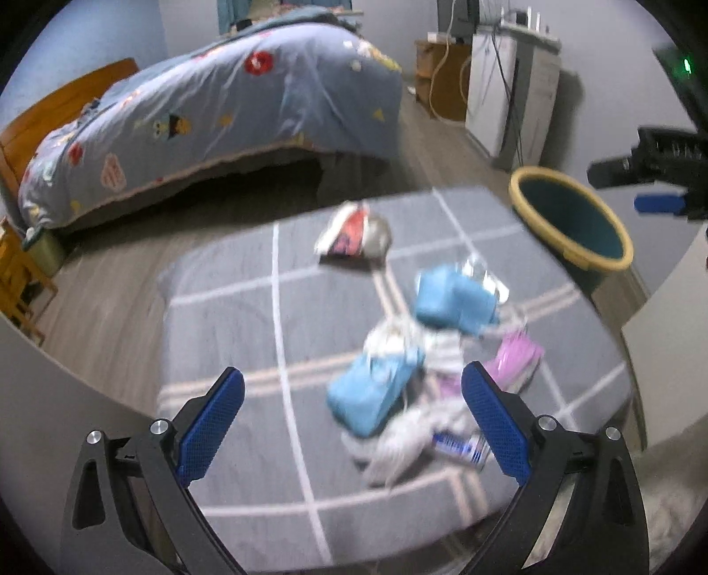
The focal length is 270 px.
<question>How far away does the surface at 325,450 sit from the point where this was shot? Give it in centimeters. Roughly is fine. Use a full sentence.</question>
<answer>The distance between the lens and the surface at 325,450 is 20 cm.</answer>
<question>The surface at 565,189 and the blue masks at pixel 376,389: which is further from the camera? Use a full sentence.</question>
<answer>Of the surface at 565,189 and the blue masks at pixel 376,389, the one farther from the camera is the surface at 565,189.</answer>
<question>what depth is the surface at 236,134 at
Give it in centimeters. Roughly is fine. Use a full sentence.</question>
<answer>In camera coordinates, the surface at 236,134 has a depth of 58 cm.</answer>
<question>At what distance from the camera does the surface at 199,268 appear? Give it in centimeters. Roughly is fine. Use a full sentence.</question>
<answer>From the viewpoint of this photo, the surface at 199,268 is 33 cm away.</answer>
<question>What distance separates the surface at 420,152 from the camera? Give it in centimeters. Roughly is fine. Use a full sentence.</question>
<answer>From the viewpoint of this photo, the surface at 420,152 is 100 cm away.</answer>
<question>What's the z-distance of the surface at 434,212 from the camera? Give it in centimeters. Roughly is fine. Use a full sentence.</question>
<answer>The z-distance from the camera to the surface at 434,212 is 37 cm.</answer>
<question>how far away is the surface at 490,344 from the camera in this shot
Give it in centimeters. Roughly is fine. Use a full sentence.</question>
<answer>From the look of it, the surface at 490,344 is 25 cm from the camera.</answer>
